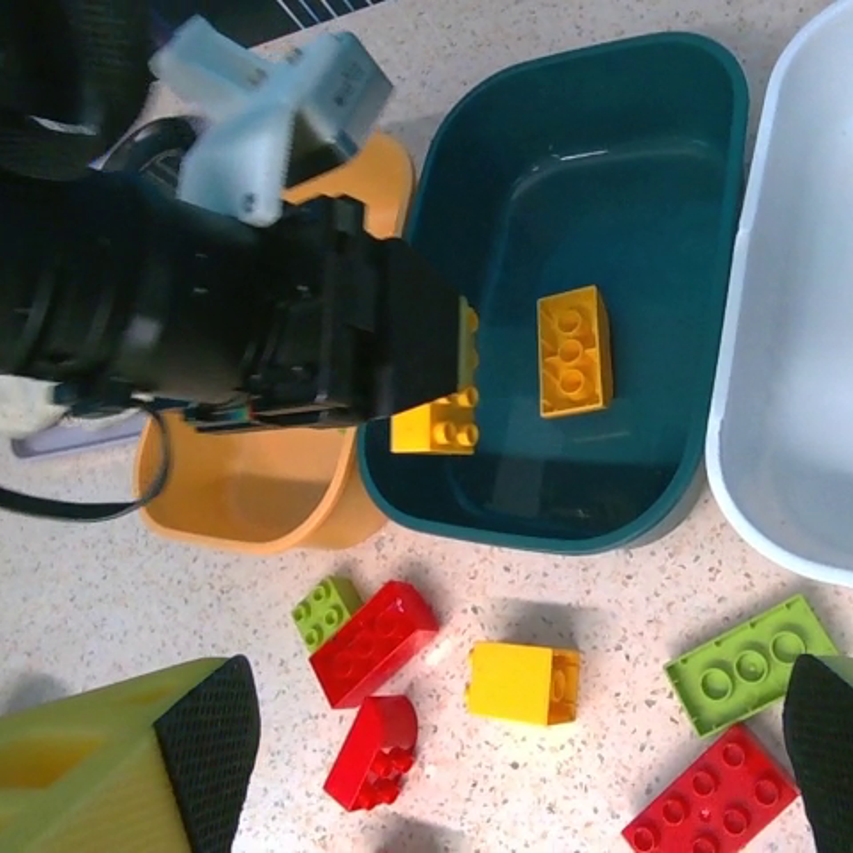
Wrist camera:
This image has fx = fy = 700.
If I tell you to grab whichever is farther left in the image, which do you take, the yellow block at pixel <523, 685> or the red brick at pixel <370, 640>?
the red brick
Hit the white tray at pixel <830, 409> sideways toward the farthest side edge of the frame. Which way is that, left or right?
left
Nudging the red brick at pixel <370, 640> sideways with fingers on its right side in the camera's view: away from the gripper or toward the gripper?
away from the gripper
